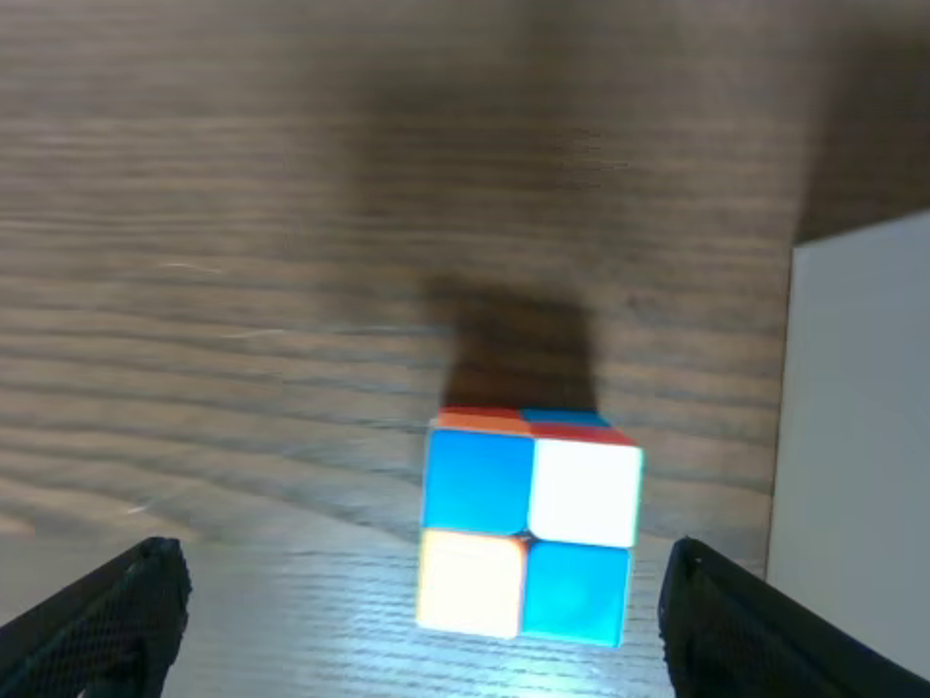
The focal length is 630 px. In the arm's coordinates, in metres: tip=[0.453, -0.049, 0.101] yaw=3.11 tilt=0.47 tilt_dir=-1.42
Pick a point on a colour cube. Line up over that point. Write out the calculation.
Colour cube: at (533, 474)
Where the gripper would land: (427, 491)
Gap right in the picture ≈ 0.025 m
Gap up in the picture ≈ 0.006 m
Picture right, in the arm's axes = (cos(yaw), sin(yaw)) = (cos(3.11), sin(3.11)) = (-1.000, 0.032)
Picture up, in the arm's axes = (-sin(yaw), cos(yaw)) = (-0.032, -1.000)
Move = gap right * picture right + gap up * picture up = 0.025 * (-1.000, 0.032) + 0.006 * (-0.032, -1.000) = (-0.025, -0.005) m
Target = tip + move = (0.453, -0.049) + (-0.025, -0.005) = (0.428, -0.054) m
Length of the move = sqrt((-0.025)^2 + (-0.005)^2) = 0.025 m
Lined up already (within 0.02 m)? 0.025 >= 0.02, so no
